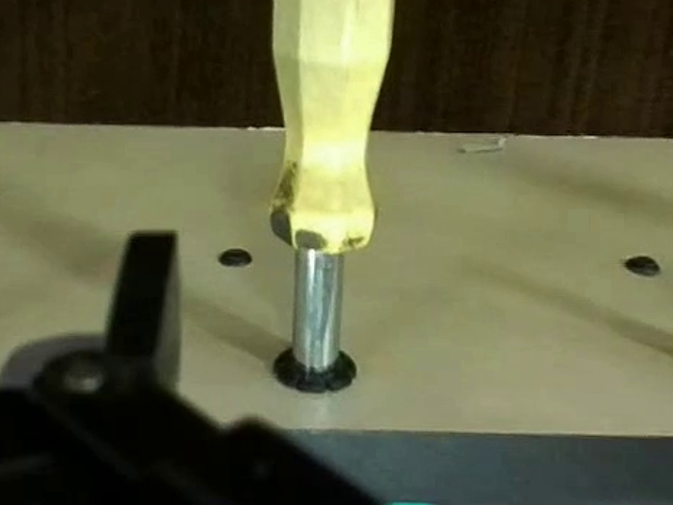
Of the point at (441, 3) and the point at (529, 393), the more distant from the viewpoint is the point at (441, 3).
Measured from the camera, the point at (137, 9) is 111.2 centimetres away.
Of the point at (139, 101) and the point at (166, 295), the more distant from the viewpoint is the point at (139, 101).
